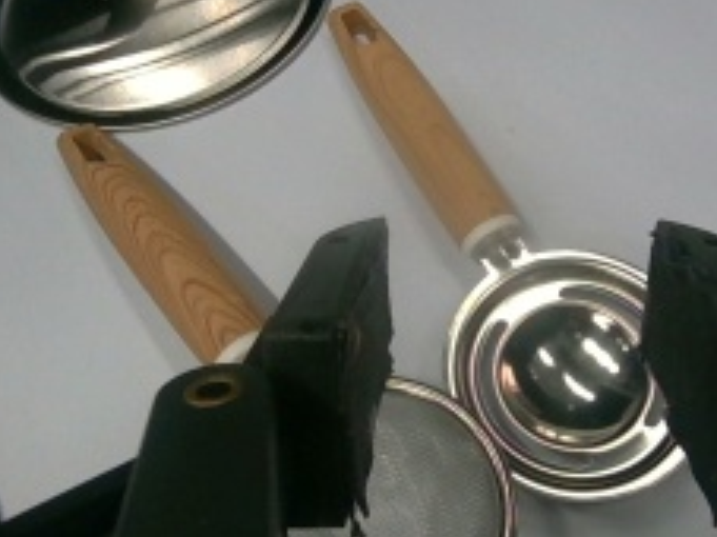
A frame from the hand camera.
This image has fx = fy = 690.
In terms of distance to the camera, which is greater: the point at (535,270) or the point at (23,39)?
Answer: The point at (23,39)
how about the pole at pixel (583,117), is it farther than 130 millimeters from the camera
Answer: Can't see any pole
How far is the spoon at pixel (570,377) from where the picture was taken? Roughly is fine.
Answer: 184 millimeters
